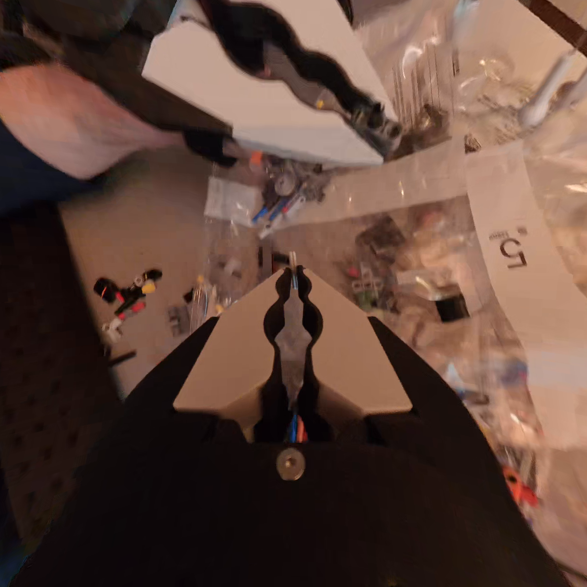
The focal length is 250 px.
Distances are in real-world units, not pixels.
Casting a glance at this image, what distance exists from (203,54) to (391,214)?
0.476 ft

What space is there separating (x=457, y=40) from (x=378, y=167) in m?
0.17

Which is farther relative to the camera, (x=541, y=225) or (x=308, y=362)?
(x=541, y=225)

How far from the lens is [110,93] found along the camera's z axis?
99 mm

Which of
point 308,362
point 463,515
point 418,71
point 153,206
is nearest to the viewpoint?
point 463,515

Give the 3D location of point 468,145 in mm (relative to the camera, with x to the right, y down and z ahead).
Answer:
(138, -117, 194)

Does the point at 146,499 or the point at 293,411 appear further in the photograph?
the point at 293,411

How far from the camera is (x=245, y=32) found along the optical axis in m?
0.10

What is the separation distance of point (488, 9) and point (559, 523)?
0.43 m

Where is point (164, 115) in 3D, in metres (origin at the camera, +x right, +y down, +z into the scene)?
(-0.052, -0.072, 0.100)

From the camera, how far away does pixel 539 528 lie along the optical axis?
15.7 cm

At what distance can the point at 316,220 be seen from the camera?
21.2 cm

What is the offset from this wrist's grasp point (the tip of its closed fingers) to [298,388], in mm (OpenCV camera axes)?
(4, 90, 42)

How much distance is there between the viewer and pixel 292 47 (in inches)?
3.84

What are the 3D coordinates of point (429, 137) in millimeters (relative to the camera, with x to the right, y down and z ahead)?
(109, -125, 196)

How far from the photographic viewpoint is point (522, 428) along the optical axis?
146 mm

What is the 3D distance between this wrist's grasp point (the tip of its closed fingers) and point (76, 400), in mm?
198

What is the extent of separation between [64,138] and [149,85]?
0.13m

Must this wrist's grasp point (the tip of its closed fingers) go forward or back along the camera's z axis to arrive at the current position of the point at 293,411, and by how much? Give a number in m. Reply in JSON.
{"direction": "forward", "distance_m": 0.036}

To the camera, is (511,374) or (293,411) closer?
(511,374)

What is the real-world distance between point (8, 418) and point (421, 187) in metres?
0.36

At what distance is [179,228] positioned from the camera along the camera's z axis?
9.33 inches

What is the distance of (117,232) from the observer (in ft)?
0.80

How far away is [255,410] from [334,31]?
136 mm

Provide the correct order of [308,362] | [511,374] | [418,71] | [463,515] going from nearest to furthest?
[463,515] → [308,362] → [511,374] → [418,71]

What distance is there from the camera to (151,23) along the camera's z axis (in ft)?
0.31

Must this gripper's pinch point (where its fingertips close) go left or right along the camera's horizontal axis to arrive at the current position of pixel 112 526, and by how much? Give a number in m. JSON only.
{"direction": "left", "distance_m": 0.031}
